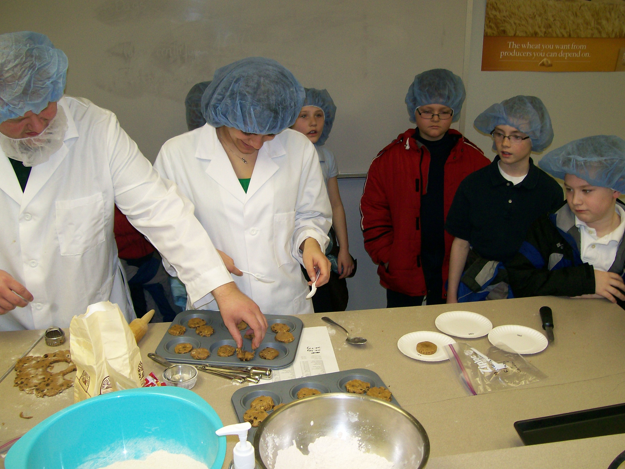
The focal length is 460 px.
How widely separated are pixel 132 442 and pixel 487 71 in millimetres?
3201

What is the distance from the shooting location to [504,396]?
1.24m

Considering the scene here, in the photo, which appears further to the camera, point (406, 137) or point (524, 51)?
point (524, 51)

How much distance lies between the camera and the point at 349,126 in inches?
127

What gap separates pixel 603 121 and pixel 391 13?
5.90 feet

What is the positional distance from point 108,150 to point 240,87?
523 millimetres

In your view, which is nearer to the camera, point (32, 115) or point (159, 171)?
point (32, 115)

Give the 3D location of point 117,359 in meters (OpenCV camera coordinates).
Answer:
(-0.45, 0.29, 1.06)

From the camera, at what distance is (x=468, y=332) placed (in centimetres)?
157

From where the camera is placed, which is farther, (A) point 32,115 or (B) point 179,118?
(B) point 179,118

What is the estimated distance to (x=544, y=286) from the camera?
1781mm

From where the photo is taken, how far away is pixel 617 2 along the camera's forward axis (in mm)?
3127

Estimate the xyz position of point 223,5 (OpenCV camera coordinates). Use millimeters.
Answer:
(-557, -1428, 2885)

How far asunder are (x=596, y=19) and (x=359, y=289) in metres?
2.48

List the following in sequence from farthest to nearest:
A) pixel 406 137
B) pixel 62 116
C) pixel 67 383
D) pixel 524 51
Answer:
pixel 524 51, pixel 406 137, pixel 62 116, pixel 67 383

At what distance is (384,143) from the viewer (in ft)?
10.8

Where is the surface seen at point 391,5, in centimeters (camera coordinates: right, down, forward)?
(52, -149, 302)

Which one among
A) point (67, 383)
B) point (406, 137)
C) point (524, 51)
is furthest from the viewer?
point (524, 51)

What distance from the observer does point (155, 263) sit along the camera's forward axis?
106 inches

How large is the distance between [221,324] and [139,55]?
2.09m

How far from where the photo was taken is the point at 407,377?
1329mm

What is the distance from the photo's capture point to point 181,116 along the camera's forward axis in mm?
3047

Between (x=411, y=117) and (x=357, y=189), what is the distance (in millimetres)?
693
